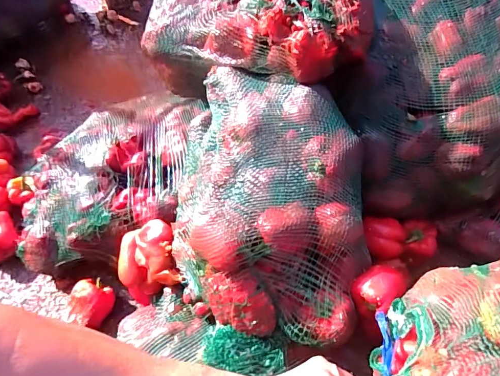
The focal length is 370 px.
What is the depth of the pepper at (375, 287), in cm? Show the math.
Endpoints: (355, 307), (404, 274)
Actual span ≈ 10.7 cm
Span in the image = sqrt((404 - 355)^2 + (307 - 274)^2) = 59 px
Distance from the camera = focal length * actual span / span in the image = 370 * 10.7 / 59 = 67.1 cm
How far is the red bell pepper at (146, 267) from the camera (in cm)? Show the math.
Endpoints: (149, 220), (149, 305)
Actual span ≈ 16.3 cm
Span in the image = 305 - 220 = 85 px
Distance from the camera = focal length * actual span / span in the image = 370 * 16.3 / 85 = 71.0 cm
